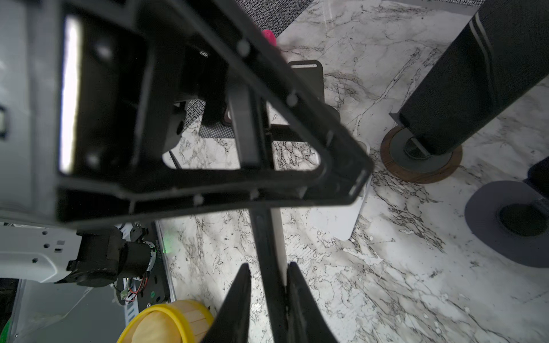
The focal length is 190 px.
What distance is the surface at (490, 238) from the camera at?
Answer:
215 millimeters.
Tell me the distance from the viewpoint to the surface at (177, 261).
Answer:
391 millimeters.
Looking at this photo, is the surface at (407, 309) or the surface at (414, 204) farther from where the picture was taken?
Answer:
The surface at (414, 204).
